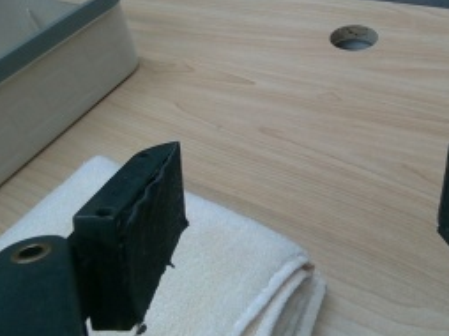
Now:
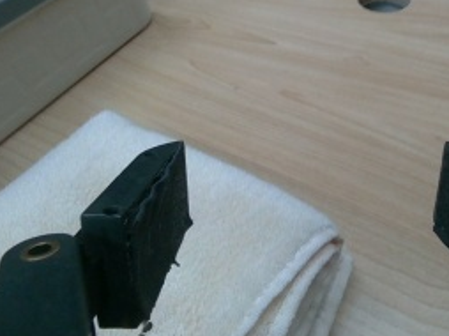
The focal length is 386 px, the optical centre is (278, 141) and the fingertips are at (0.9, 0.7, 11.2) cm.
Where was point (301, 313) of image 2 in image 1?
[277, 335]
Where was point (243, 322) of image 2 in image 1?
out of view
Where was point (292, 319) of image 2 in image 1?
out of view
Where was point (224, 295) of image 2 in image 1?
[207, 321]
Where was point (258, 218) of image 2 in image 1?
[237, 249]
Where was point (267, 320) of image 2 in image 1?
out of view
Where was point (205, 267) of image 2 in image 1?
[190, 297]
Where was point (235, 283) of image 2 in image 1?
[217, 310]
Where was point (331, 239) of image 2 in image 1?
[302, 265]
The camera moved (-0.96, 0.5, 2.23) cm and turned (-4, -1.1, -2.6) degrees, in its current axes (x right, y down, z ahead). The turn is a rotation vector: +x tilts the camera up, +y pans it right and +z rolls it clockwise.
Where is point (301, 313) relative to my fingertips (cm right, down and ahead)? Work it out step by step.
In image 1: (277, 335)
Lens distortion: small
Corrected for the turn = (277, 335) rotated by (4, 1.1, 2.6) degrees = (276, 302)
Shift in x = 276 − 301 = -25 px
Pixels from centre = 276 − 278 = -2 px
Depth = (focal length × move right − pixels from centre × move ahead) ÷ shift = (386 × (-0.96) − (-2) × 2.23) ÷ (-25) = (-370.56 − (-4.46)) ÷ (-25) = -366.1 ÷ (-25) = 14.6 cm
Right of the camera = (x − centre x) × depth ÷ focal length = (301 − 278) × 14.6 ÷ 386 = 0.9 cm
Down from the camera = (y − centre y) × depth ÷ focal length = (313 − 141) × 14.6 ÷ 386 = 6.5 cm
Offset = (right, down, depth) − fingertips = (0.9, 6.5, 14.6) − (0.9, 0.7, 11.2) = (0.0, 5.8, 3.4) cm
Between the fingers? no
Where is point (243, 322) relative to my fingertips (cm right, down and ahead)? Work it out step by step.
In image 1: out of view, so can't triangulate
Depth by eye ≈ 13.8 cm
Right of the camera = (x − centre x) × depth ÷ focal length = (243 − 278) × 13.8 ÷ 386 = -1.3 cm
Down from the camera = (y − centre y) × depth ÷ focal length = (322 − 141) × 13.8 ÷ 386 = 6.5 cm
Offset = (right, down, depth) − fingertips = (-1.3, 6.5, 13.8) − (0.9, 0.7, 11.2) = (-2.2, 5.8, 2.6) cm
Between the fingers? no
